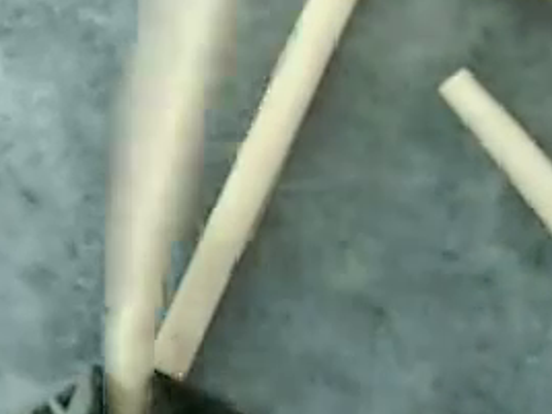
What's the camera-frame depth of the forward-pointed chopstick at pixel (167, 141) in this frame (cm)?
Its depth is about 15.5 cm.
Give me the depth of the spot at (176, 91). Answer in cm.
15.4 cm or so.
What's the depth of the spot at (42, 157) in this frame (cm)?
It's 15.4 cm away.
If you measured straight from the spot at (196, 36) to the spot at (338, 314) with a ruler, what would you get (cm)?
Just about 5.2 cm.
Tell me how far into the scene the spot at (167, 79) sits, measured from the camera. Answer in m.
0.153 m from the camera.
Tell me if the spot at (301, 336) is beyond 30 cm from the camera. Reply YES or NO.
NO
